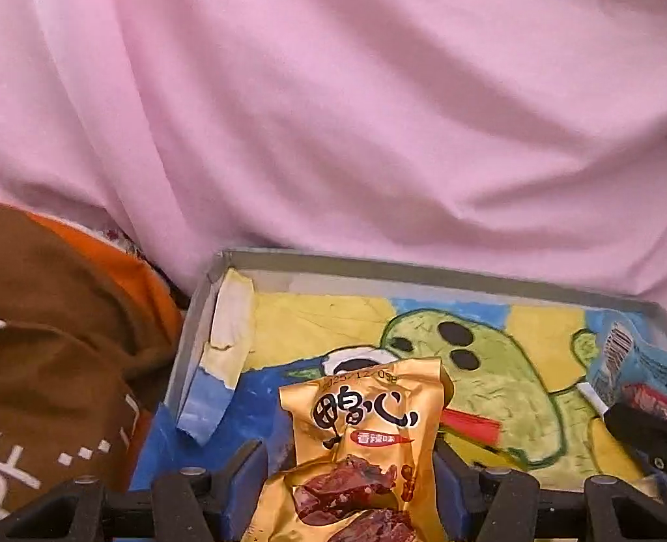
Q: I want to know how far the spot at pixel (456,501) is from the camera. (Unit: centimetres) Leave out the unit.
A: 9.6
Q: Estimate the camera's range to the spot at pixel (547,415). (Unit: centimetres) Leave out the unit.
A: 26.4
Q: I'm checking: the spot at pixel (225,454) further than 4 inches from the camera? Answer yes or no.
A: Yes
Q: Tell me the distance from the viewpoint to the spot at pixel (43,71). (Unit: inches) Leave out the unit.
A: 9.6
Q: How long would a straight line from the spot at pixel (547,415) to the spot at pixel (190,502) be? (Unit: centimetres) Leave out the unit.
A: 24.4
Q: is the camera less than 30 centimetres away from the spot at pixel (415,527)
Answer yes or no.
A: Yes
